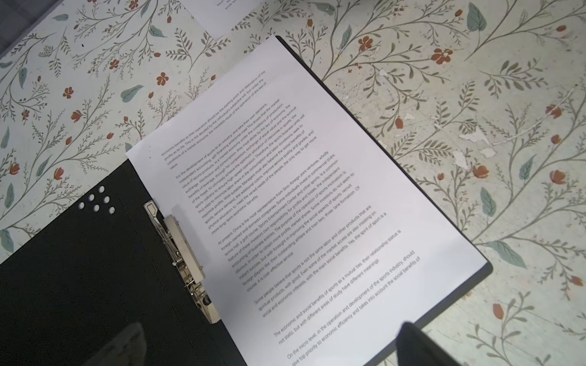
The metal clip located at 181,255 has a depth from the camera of 24.3 cm.
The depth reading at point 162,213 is 26.2 cm.
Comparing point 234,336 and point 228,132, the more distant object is point 228,132.
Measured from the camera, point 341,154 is 26.1 cm away.
